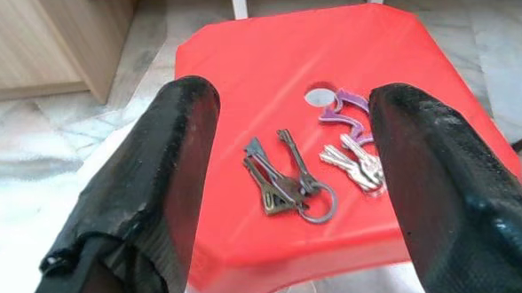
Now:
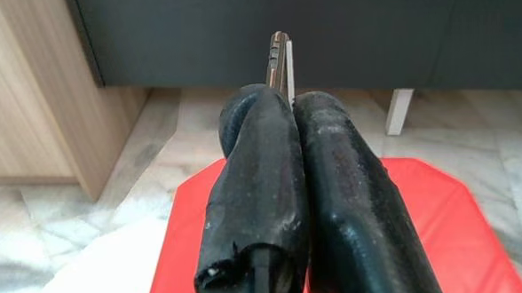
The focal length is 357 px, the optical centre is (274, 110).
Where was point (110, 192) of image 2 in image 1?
[116, 95]
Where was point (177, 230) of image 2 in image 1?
[183, 57]
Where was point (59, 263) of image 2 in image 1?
[85, 153]
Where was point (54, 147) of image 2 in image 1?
[58, 54]
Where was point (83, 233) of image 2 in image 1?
[100, 129]
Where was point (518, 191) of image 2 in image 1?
[485, 58]
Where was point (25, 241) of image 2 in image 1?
[51, 141]
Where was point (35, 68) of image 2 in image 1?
out of view
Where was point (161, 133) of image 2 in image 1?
[153, 41]
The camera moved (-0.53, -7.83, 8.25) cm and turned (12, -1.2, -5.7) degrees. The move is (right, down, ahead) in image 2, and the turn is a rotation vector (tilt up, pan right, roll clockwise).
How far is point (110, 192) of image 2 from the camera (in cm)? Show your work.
In image 1: (116, 95)
Lens distortion: small
Corrected for the turn = (116, 95) rotated by (-12, 1.2, 5.7) degrees = (122, 155)
Parallax in y = 155 − 192 = -37 px
Pixels from centre = 155 − 110 = 45 px
Depth = (focal length × move down − pixels from centre × move ahead) / parallax = (357 × (-7.83) − 45 × 8.25) / (-37) = (-2795.31 − 371.25) / (-37) = -3166.56 / (-37) = 85.6 cm
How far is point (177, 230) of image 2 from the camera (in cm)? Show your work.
In image 1: (183, 57)
Lens distortion: small
Corrected for the turn = (183, 57) rotated by (-12, 1.2, 5.7) degrees = (194, 124)
Parallax in y = 124 − 230 = -106 px
Pixels from centre = 124 − 110 = 14 px
Depth = (focal length × move down − pixels from centre × move ahead) / parallax = (357 × (-7.83) − 14 × 8.25) / (-106) = (-2795.31 − 115.5) / (-106) = -2910.81 / (-106) = 27.5 cm
